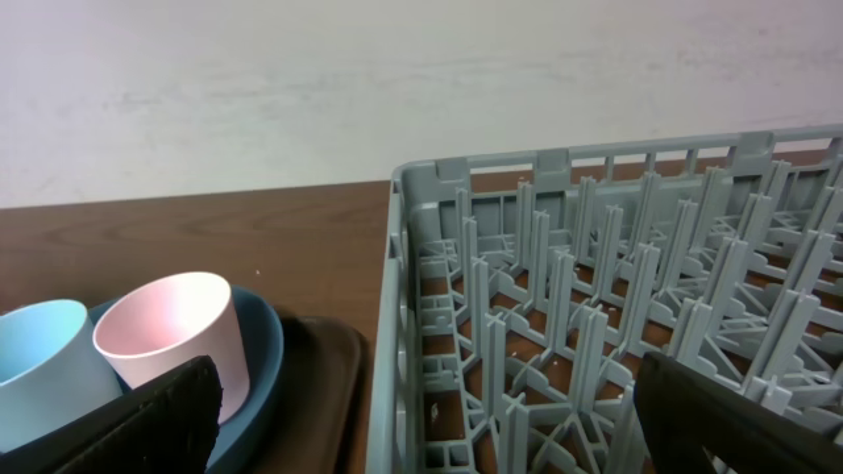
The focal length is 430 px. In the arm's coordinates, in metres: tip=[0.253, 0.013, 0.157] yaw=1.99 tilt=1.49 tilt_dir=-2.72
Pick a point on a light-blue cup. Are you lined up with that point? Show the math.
Light-blue cup: at (57, 374)
Going straight down, the gripper lands: below the image
Offset right in the image ≈ -0.205 m
Offset up in the image ≈ 0.097 m
Image right, in the arm's axes = (cos(yaw), sin(yaw)) = (cos(1.99), sin(1.99)) = (-0.407, 0.913)
Image up, in the arm's axes = (-sin(yaw), cos(yaw)) = (-0.913, -0.407)
Move = offset right × image right + offset up × image up = -0.205 × (-0.407, 0.913) + 0.097 × (-0.913, -0.407) = (-0.005, -0.227) m
New position = tip + move = (0.253, 0.013) + (-0.005, -0.227) = (0.248, -0.214) m
Distance to move = √((-0.005)² + (-0.227)²) = 0.227 m
Lined up (within 0.02 m)? 0.227 ≥ 0.02, so no
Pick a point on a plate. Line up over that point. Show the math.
Plate: at (241, 429)
Going straight down, the gripper lands: below the image
Offset right in the image ≈ -0.108 m
Offset up in the image ≈ 0.083 m
Image right, in the arm's axes = (cos(yaw), sin(yaw)) = (cos(1.99), sin(1.99)) = (-0.407, 0.913)
Image up, in the arm's axes = (-sin(yaw), cos(yaw)) = (-0.913, -0.407)
Move = offset right × image right + offset up × image up = -0.108 × (-0.407, 0.913) + 0.083 × (-0.913, -0.407) = (-0.032, -0.132) m
New position = tip + move = (0.253, 0.013) + (-0.032, -0.132) = (0.221, -0.119) m
Distance to move = √((-0.032)² + (-0.132)²) = 0.136 m
Lined up before the move (within 0.02 m)? 0.136 ≥ 0.02, so no
